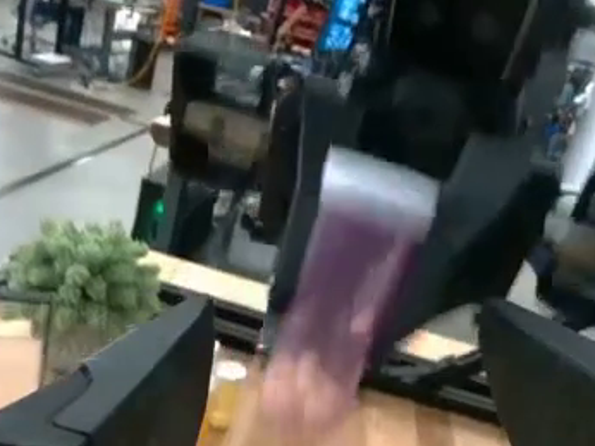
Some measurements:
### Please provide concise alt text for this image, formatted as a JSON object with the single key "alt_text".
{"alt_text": "Blurry view from a robot's gripper of a purple-pink object with a white top above a wooden surface, with a green plant to the left and a workshop-like space behind."}

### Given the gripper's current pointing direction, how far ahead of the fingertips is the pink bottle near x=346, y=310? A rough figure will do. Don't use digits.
Twenty-seven millimetres.

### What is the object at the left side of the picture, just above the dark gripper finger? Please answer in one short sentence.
It is a green plant with dense, rounded foliage.

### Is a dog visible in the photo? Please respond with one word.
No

